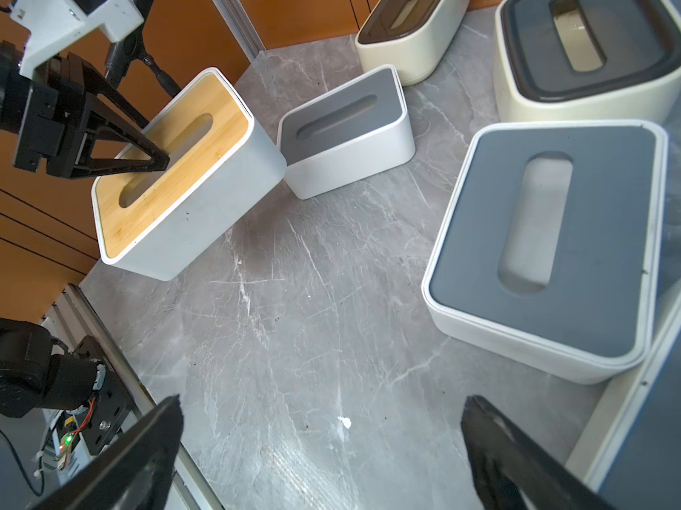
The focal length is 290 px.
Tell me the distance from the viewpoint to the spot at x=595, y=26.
Approximately 27.3 centimeters.
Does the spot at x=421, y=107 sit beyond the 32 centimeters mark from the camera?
yep
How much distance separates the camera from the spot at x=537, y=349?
19.2 centimeters, roughly.
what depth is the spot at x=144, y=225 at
Around 23.8 centimeters.
